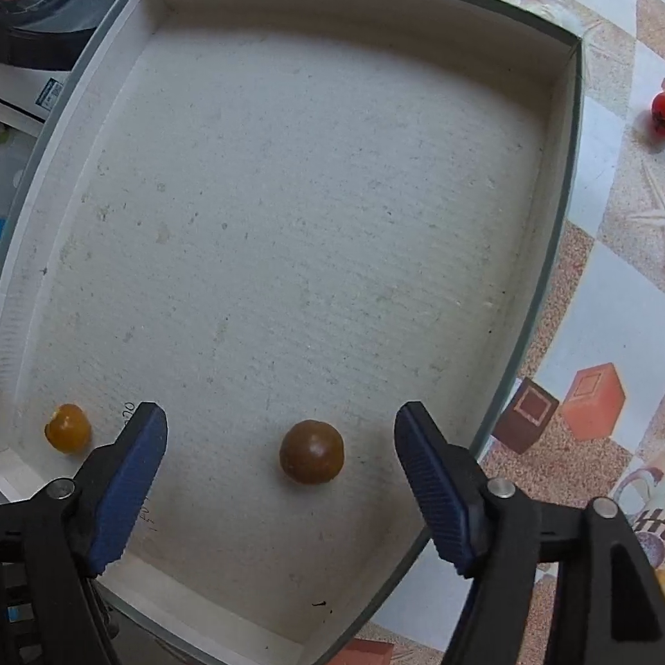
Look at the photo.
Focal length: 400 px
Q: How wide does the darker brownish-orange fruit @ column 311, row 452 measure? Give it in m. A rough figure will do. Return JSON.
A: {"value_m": 0.02}
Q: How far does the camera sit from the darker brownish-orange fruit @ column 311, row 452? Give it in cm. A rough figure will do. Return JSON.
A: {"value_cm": 13}
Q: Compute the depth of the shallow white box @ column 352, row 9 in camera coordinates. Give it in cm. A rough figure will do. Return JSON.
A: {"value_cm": 13}
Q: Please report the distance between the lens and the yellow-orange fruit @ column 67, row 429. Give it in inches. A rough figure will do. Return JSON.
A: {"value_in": 6}
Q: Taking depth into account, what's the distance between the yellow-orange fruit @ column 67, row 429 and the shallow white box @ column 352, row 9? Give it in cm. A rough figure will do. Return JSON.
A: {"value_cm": 23}
